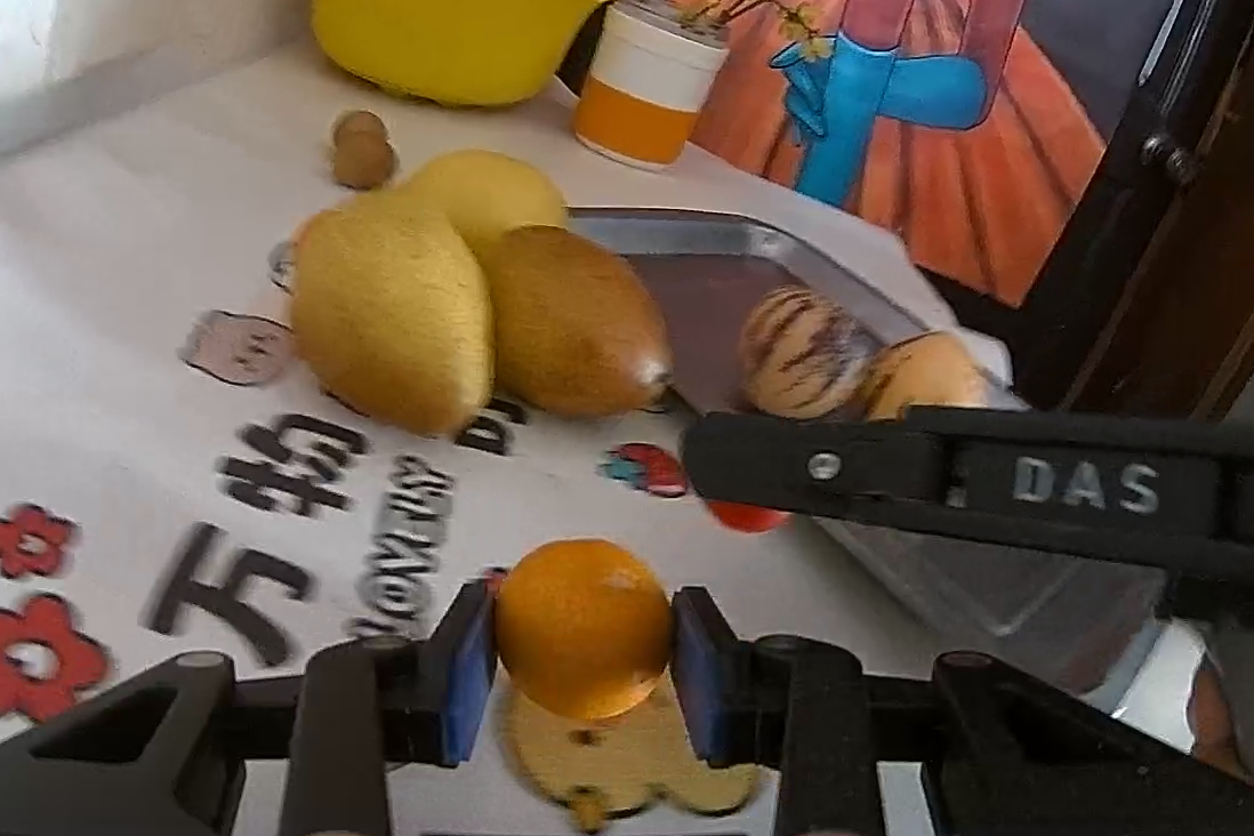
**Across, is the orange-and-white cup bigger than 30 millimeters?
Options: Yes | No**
Yes

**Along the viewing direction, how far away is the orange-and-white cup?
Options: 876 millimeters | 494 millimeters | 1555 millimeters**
494 millimeters

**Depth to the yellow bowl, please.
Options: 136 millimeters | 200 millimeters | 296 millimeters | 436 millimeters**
436 millimeters

